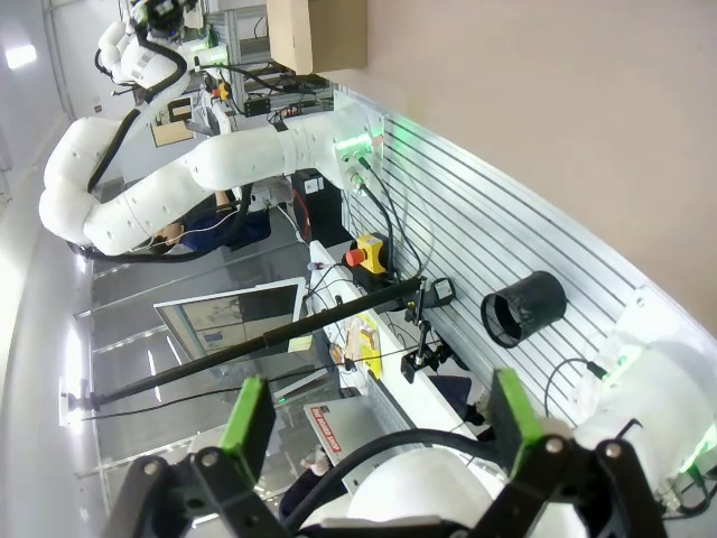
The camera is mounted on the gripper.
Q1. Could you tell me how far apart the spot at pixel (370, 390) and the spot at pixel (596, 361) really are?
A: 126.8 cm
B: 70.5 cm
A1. B

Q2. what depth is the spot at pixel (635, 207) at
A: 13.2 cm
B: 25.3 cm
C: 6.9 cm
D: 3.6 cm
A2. B

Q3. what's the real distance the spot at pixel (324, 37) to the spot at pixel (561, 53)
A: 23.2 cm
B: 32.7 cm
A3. B

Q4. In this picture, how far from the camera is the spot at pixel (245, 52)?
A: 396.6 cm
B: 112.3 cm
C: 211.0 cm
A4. C

